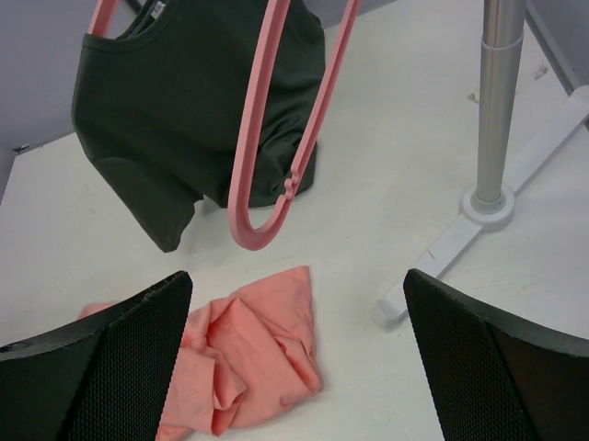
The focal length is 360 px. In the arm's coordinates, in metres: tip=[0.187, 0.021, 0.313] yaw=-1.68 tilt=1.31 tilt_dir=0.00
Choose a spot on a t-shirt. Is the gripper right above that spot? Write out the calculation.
T-shirt: pixel (160, 94)
Where the gripper would land: (403, 343)
Gap right in the image ≈ -0.237 m
Gap up in the image ≈ 0.287 m
Image right, in the arm's axes = (cos(yaw), sin(yaw)) = (cos(-1.68), sin(-1.68)) = (-0.109, -0.994)
Image up, in the arm's axes = (-sin(yaw), cos(yaw)) = (0.994, -0.109)
Move = gap right × image right + gap up × image up = -0.237 × (-0.109, -0.994) + 0.287 × (0.994, -0.109) = (0.311, 0.204) m
Goal = tip + move = (0.187, 0.021) + (0.311, 0.204) = (0.498, 0.225) m
Distance to move = √(0.311² + 0.204²) = 0.372 m
Lined up (within 0.02 m)? 0.372 ≥ 0.02, so no
